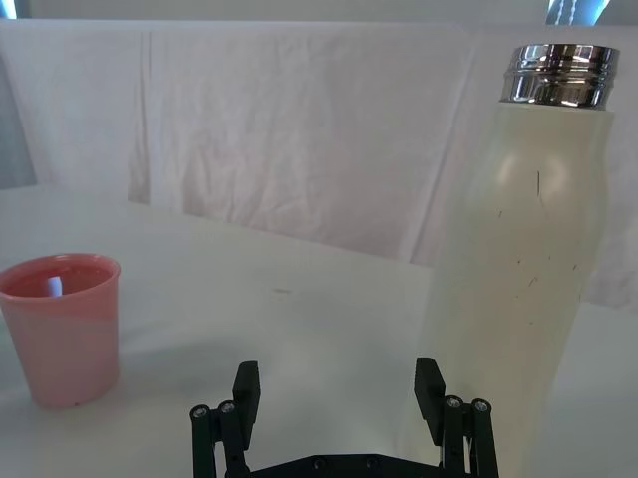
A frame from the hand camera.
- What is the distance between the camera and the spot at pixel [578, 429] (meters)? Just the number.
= 0.267
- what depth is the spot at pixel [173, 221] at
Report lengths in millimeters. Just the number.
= 633
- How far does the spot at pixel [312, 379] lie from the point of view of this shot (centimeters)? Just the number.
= 29.5
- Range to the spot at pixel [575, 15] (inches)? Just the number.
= 24.0
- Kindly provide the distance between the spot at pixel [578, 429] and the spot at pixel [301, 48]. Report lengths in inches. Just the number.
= 22.0
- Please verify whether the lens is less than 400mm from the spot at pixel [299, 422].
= yes
